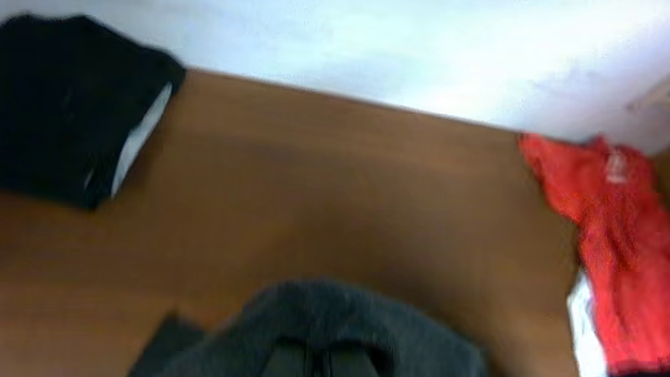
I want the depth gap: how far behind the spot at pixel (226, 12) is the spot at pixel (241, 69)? 109 mm.
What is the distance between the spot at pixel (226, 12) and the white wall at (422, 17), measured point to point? 333 mm.
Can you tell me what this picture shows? A blurry view of a brown surface against a pale wall, with a black item on the left, a red cloth-like item on the right, and a dark greyish item at the bottom.
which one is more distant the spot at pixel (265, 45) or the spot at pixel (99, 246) The spot at pixel (265, 45).
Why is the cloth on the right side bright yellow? It's actually red, not yellow.
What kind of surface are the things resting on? They are on a brown surface that looks like wood.
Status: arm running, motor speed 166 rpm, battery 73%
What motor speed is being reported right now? 166 rpm
